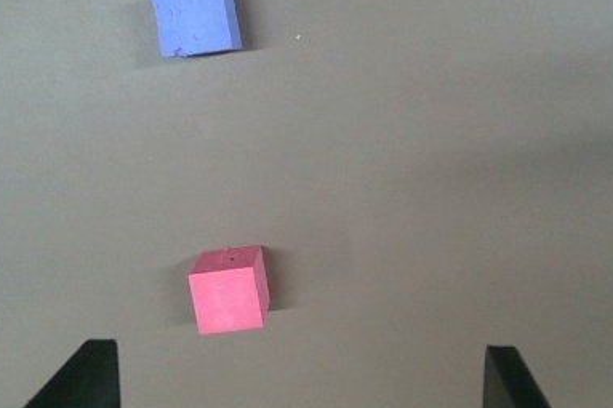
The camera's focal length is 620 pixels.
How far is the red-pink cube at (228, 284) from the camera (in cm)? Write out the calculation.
Physical size ~ 7.6 cm
Opposite edges: (224, 250), (234, 330)
Size in pixels = sqrt((234 - 224)**2 + (330 - 250)**2) = 81 px
Distance from the camera = focal length * physical size / size in pixels = 620 * 7.6 / 81 = 58.2 cm
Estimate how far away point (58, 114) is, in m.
0.594
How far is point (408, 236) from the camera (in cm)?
61.6
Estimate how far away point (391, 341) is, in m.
0.634
